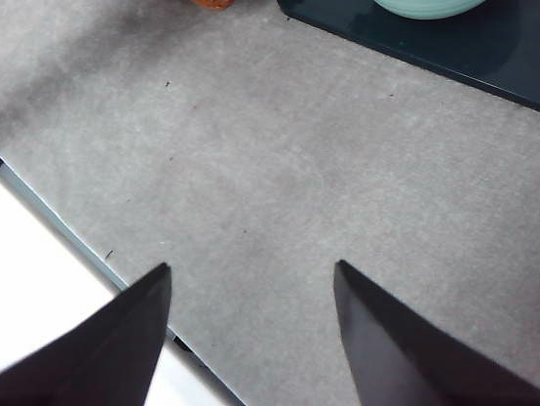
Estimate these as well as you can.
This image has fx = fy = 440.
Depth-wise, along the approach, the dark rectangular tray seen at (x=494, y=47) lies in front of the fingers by 8.0 in.
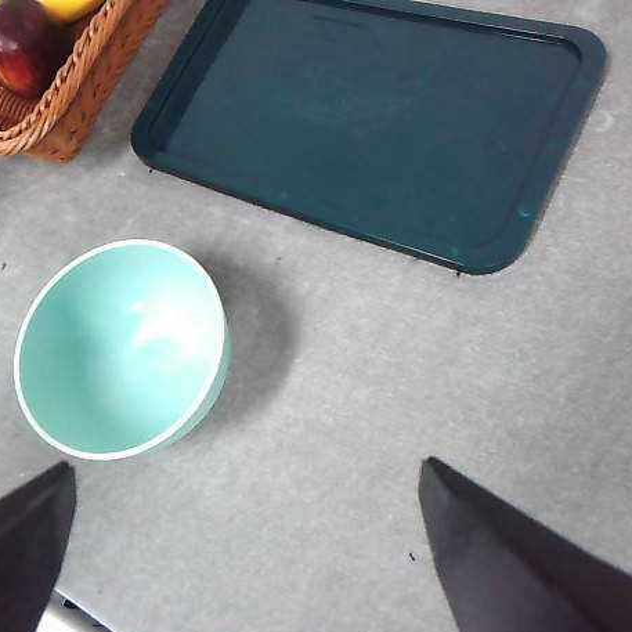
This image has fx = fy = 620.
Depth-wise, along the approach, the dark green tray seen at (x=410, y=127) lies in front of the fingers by 11.5 in.
